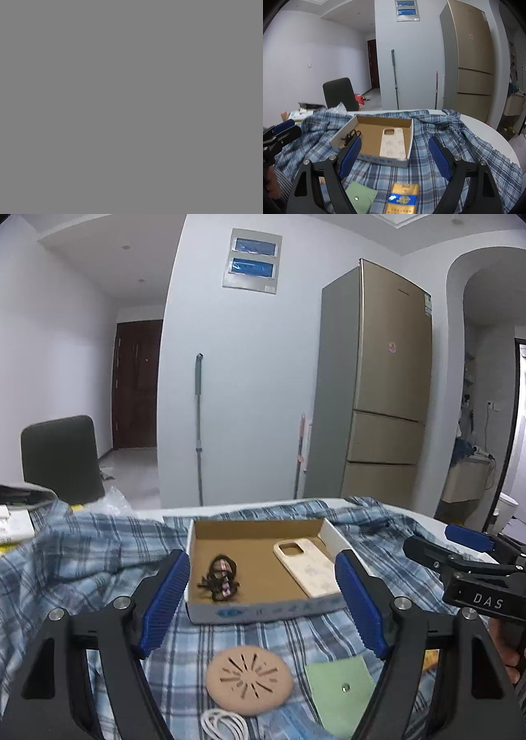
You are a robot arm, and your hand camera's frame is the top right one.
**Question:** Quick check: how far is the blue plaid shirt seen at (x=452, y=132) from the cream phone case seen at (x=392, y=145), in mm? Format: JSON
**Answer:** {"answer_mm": 194}

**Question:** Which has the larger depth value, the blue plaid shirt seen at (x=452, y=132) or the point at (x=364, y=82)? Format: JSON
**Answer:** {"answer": "point at (x=364, y=82)"}

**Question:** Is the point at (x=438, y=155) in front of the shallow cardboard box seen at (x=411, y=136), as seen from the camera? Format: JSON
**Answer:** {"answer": true}

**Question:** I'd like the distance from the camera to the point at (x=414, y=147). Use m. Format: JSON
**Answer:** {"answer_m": 0.291}

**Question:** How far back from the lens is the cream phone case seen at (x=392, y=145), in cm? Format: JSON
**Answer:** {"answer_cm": 28.9}

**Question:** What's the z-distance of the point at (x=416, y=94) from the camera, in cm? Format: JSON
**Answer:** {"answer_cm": 141.9}

